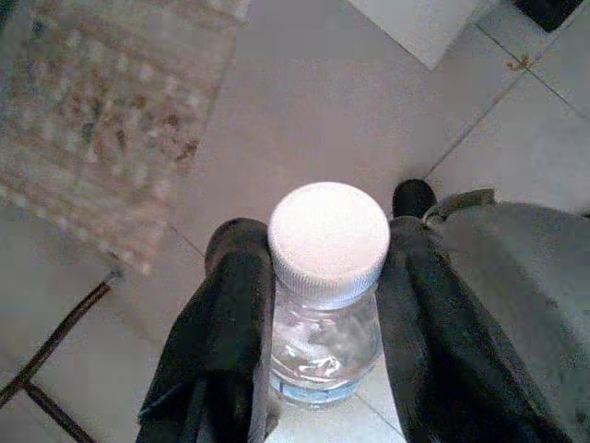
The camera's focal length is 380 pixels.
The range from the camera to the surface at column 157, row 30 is 0.680 m.
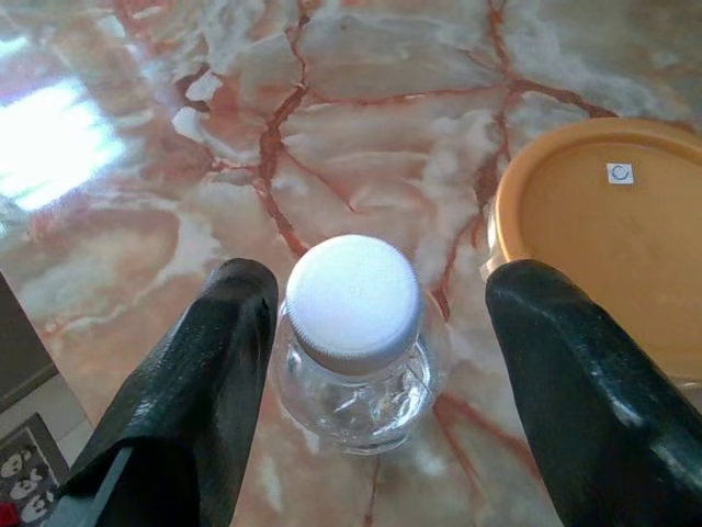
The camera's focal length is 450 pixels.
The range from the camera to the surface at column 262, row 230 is 0.264 m.
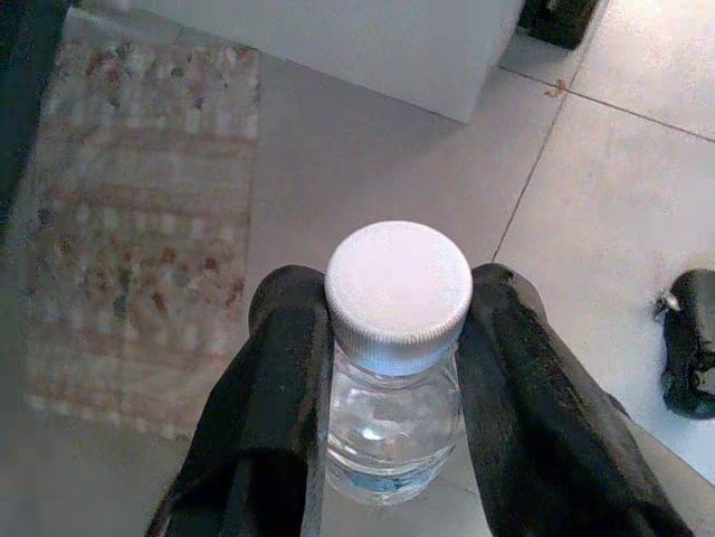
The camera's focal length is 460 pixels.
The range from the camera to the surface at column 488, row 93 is 0.652 m.
